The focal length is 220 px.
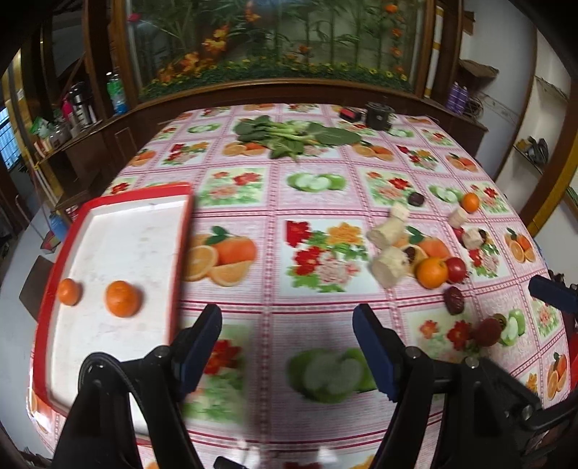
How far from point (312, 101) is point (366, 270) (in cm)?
118.1

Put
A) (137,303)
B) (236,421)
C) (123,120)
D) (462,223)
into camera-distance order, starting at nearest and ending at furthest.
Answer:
(236,421), (137,303), (462,223), (123,120)

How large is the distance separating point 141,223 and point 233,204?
133 millimetres

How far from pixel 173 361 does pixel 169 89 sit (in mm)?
1430

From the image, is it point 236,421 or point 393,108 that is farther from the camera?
point 393,108

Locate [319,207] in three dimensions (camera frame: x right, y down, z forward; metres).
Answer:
(0.041, -0.051, 0.273)

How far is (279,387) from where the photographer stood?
151mm

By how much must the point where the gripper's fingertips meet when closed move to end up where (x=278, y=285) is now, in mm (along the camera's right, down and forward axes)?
(-7, 1, 78)

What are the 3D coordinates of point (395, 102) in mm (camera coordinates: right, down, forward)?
(660, -886, 1011)

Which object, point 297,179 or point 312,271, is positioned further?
point 297,179

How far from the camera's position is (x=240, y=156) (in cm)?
35.8

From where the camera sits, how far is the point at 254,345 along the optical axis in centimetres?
17.4

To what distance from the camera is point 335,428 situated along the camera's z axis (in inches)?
5.03

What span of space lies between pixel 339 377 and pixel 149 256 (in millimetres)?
234

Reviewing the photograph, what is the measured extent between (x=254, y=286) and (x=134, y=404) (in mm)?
168

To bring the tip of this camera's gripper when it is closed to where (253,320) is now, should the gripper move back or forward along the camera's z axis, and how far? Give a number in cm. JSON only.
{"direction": "forward", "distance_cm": 5.7}

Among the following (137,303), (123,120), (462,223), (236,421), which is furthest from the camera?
(123,120)

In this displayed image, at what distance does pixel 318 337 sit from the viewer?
0.178 m

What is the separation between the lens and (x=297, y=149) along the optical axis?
0.358 m

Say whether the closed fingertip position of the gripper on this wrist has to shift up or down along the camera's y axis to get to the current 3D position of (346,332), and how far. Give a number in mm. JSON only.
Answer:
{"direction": "down", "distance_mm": 39}

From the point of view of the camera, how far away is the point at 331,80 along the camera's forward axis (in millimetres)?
962

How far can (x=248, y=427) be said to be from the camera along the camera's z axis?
0.422ft

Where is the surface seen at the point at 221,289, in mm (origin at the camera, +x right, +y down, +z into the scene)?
(-63, 39, 206)

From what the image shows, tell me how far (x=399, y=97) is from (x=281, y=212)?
4.321 ft

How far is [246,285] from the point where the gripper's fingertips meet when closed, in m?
0.087

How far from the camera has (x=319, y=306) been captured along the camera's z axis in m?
0.195

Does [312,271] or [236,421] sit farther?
[312,271]
